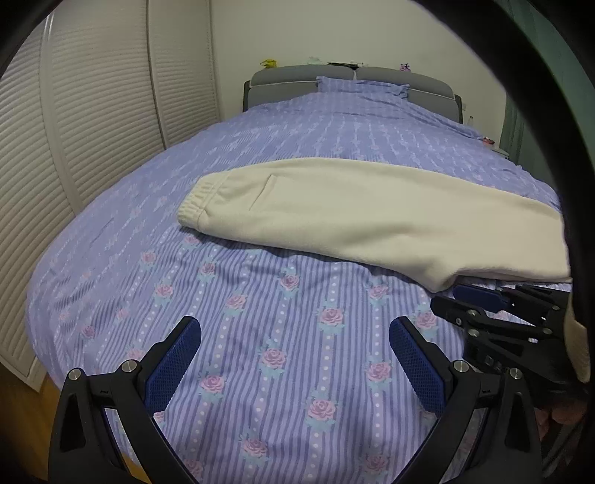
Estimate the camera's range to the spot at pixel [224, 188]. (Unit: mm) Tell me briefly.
Approximately 319 mm.
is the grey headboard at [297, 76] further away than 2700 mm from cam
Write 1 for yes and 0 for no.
0
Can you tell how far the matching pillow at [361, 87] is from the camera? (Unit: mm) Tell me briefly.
About 1287 mm from the camera.
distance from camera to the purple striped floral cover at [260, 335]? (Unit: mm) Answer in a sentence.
It's roughly 203 mm from the lens.
